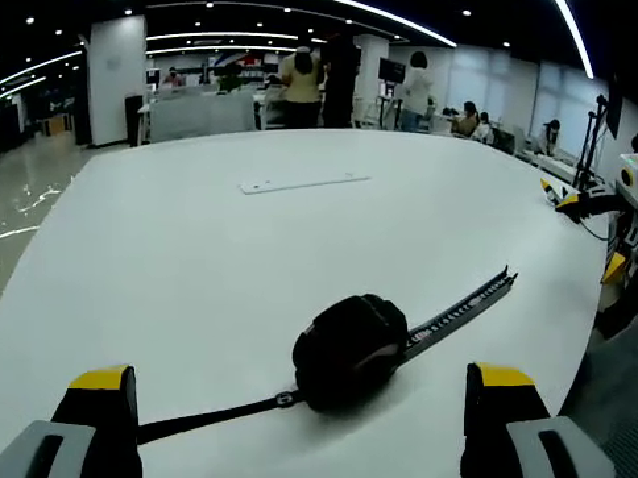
Taking depth into account, the surface at <349, 13> and the surface at <212, 69> are 3.53 m apart.
The range from the camera to the surface at <349, 13> is 4.88 m.
The surface at <471, 341> is at a depth of 0.25 m.
